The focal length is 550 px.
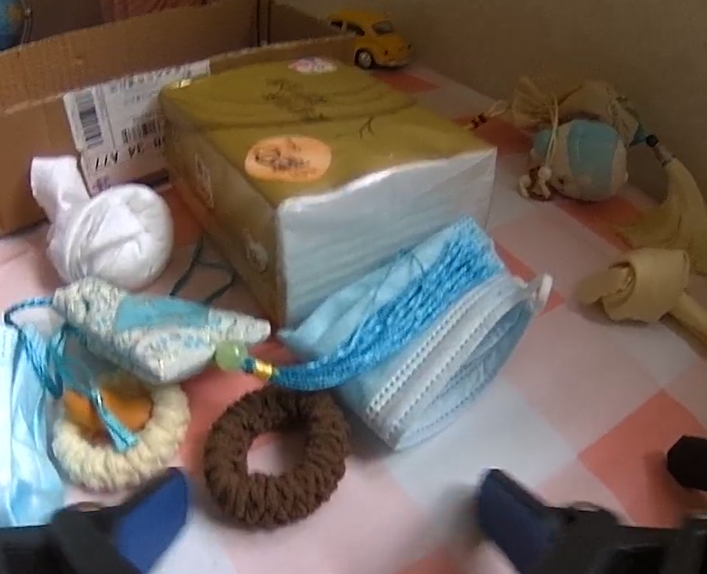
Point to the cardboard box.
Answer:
(46, 96)

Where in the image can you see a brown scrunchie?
[276, 455]

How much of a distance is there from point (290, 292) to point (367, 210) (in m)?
0.038

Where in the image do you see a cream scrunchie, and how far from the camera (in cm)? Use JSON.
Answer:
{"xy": [163, 434], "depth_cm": 15.3}

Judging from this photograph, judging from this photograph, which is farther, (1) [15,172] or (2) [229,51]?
(2) [229,51]

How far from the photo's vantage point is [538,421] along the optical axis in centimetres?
17.6

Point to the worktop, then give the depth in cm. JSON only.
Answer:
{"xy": [416, 559], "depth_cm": 13.8}

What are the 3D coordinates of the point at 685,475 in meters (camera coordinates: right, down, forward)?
(0.111, 0.059, 0.150)

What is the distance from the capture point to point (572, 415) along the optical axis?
178 mm

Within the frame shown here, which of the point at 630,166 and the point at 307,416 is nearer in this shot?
the point at 307,416

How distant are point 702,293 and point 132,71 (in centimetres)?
38.2

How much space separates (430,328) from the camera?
17.0 cm

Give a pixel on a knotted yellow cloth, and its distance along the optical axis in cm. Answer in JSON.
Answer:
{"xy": [645, 293], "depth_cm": 20.1}

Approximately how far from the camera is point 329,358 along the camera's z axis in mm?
164

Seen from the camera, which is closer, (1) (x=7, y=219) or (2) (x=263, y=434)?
(2) (x=263, y=434)

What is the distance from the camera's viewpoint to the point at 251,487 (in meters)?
0.140

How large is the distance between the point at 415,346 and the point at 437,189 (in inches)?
2.45

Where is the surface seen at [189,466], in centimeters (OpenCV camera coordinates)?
(-5.0, 5.5, 15.7)

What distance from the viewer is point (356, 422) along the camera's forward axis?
0.570 feet

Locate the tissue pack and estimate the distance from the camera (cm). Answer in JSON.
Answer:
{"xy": [328, 176], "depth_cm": 17.7}

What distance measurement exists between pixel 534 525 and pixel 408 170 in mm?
121

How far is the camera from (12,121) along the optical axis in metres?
0.212

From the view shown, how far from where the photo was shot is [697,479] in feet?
0.477
